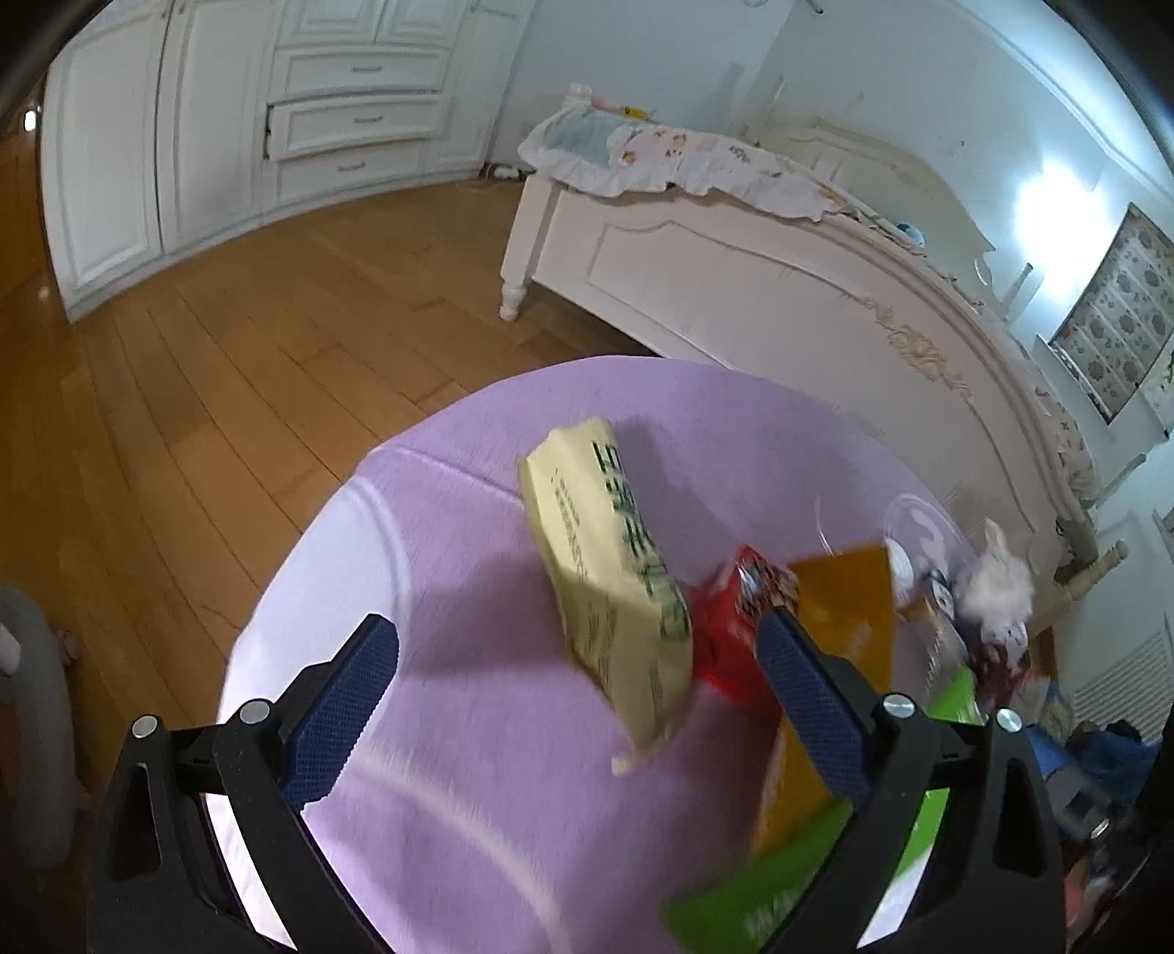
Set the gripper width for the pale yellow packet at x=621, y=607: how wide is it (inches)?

1.6

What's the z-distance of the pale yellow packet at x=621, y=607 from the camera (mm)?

140

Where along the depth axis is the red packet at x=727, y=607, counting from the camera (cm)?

15.4

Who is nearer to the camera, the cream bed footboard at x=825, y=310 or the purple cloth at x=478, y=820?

purple cloth

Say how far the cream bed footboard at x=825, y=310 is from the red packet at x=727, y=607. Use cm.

89.0

